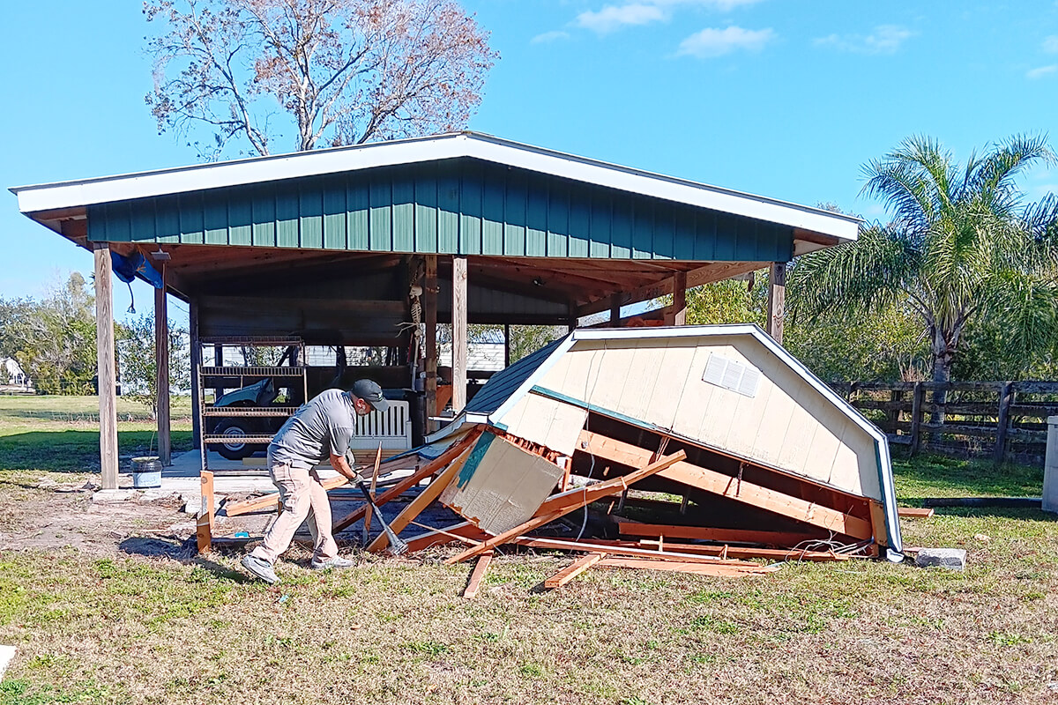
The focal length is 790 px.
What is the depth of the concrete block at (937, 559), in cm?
599.6
